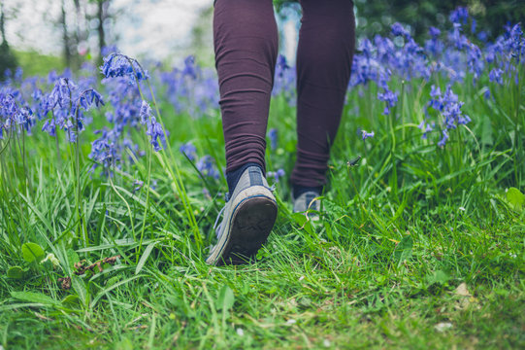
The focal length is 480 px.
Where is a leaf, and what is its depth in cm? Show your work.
Pixel: (35, 297)
Edges: (11, 293), (59, 302)
Size in pixels = √((59 - 11)² + (302 - 293)²) = 49 px
Actual size ≈ 7.8 cm
Depth = focal length × actual size / size in pixels = 480 × 7.8 / 49 = 76.4 cm
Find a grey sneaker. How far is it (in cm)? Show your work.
Pixel: (245, 220)
Edges: (227, 262), (260, 169)
Size in pixels = √((260 - 227)² + (262 - 169)²) = 99 px
Actual size ≈ 16.3 cm
Depth = focal length × actual size / size in pixels = 480 × 16.3 / 99 = 79.0 cm
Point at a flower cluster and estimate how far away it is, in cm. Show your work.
Pixel: (447, 111)
Edges: (439, 87), (445, 143)
Size in pixels = √((445 - 439)² + (143 - 87)²) = 56 px
Actual size ≈ 12.0 cm
Depth = focal length × actual size / size in pixels = 480 × 12.0 / 56 = 102.9 cm
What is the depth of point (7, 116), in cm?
87.1
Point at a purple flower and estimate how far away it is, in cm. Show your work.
Pixel: (122, 67)
Edges: (104, 62), (147, 75)
Size in pixels = √((147 - 104)² + (75 - 62)²) = 45 px
Actual size ≈ 7.8 cm
Depth = focal length × actual size / size in pixels = 480 × 7.8 / 45 = 83.2 cm
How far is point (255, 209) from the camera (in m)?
0.763
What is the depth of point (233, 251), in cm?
83.3
